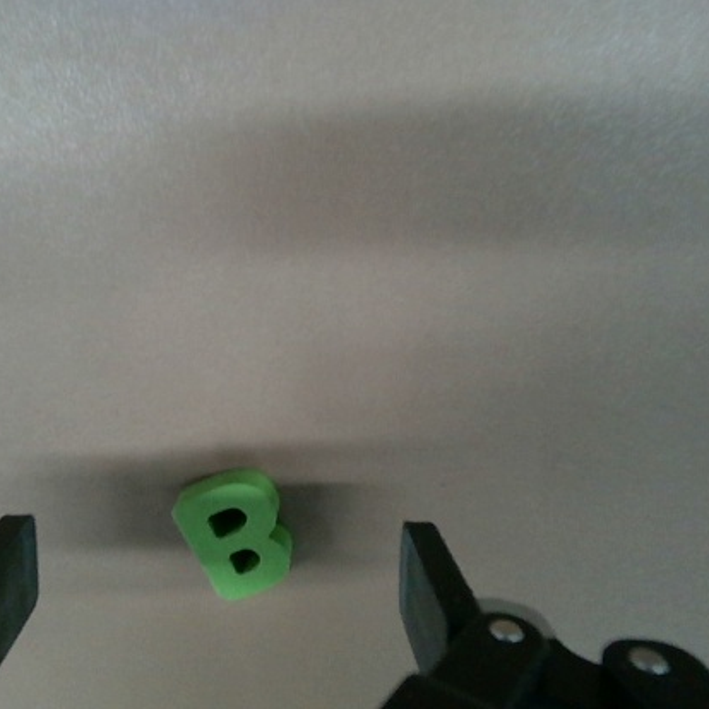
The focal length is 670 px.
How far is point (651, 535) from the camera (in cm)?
16.9
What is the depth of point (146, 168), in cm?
15.3
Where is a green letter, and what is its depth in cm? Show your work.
Pixel: (226, 512)
Edges: (194, 550), (277, 517)
Apparent size = √((277 - 194)² + (550 - 517)²) = 89 px
True size ≈ 2.3 cm
Depth = focal length × true size / apparent size = 670 × 2.3 / 89 = 17.3 cm
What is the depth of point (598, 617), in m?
0.176
